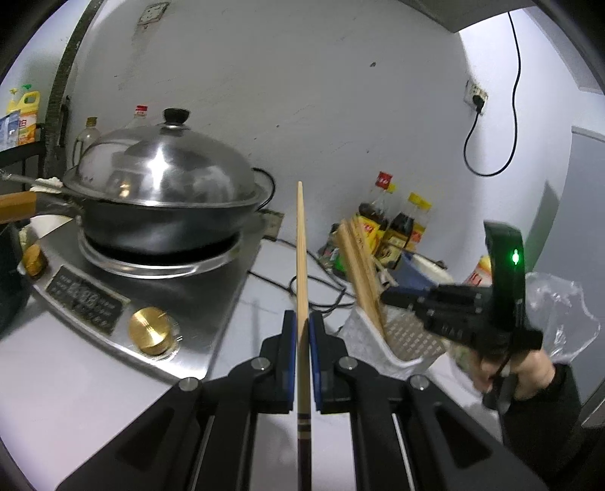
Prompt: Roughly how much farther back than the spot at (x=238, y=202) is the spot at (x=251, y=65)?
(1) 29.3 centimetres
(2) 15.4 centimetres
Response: 2

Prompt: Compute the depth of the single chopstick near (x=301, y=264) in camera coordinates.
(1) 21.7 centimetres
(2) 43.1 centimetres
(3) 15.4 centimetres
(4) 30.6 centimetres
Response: 3

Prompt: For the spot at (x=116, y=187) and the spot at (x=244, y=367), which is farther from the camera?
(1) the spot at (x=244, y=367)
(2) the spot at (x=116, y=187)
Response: 2

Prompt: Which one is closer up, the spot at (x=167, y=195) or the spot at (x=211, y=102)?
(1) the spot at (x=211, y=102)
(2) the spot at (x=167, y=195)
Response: 2

